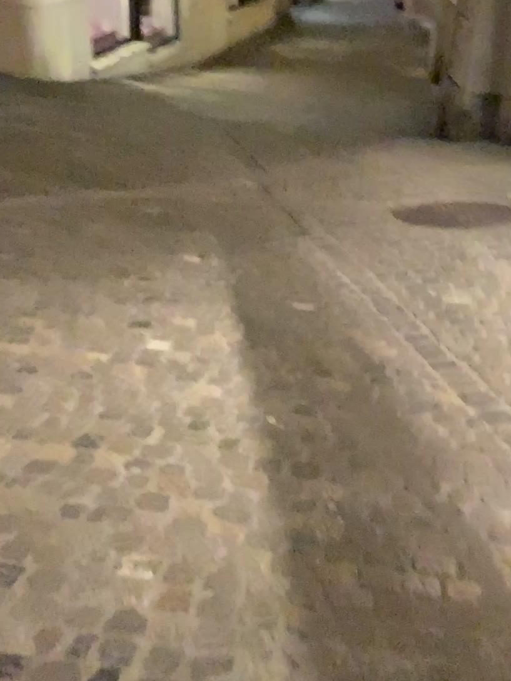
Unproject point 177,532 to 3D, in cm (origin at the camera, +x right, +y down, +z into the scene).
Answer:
(-19, 48, 245)

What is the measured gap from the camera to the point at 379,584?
227 centimetres

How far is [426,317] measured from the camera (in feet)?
13.8

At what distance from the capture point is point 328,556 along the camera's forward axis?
7.81 feet

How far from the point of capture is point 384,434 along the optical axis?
310cm

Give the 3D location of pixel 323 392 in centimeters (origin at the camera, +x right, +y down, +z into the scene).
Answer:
(23, 18, 341)

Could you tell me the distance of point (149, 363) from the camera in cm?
359

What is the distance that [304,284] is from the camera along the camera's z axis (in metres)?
4.60

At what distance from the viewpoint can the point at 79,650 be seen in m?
1.97

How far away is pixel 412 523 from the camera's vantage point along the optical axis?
2.56 meters

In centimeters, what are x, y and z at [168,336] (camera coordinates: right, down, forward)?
(-34, -2, 388)

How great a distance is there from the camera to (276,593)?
2.21 meters
